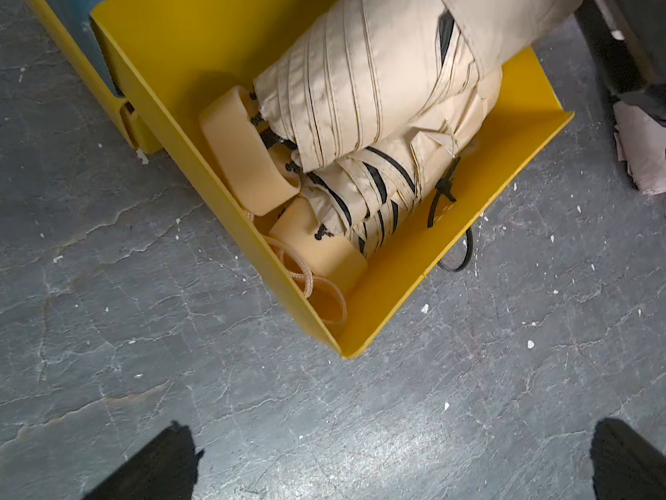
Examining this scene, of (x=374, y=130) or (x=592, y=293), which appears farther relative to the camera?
(x=592, y=293)

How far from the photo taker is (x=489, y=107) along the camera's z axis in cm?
22.7

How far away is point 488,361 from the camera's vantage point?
0.342 m

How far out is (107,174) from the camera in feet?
0.886

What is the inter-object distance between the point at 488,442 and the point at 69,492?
0.278 meters

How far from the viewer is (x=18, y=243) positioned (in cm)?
25.6

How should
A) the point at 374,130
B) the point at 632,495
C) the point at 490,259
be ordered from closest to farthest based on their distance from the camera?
the point at 632,495 → the point at 374,130 → the point at 490,259

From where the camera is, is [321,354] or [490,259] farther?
[490,259]

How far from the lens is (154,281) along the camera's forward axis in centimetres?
27.3

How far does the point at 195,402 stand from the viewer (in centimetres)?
27.5

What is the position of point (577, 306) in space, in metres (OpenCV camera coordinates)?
(0.239, 0.051, 0.378)

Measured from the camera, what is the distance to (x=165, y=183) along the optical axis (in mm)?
279

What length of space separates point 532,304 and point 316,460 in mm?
220

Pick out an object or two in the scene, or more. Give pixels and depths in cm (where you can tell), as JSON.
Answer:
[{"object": "yellow drawer", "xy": [201, 10]}, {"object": "cream umbrella", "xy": [381, 74], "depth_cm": 16.1}]

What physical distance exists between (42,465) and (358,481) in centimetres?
18.1

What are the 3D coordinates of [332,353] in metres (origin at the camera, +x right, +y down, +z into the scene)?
(0.002, 0.067, 0.302)

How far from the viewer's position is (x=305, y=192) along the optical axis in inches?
7.62

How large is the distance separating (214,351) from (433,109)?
192 mm
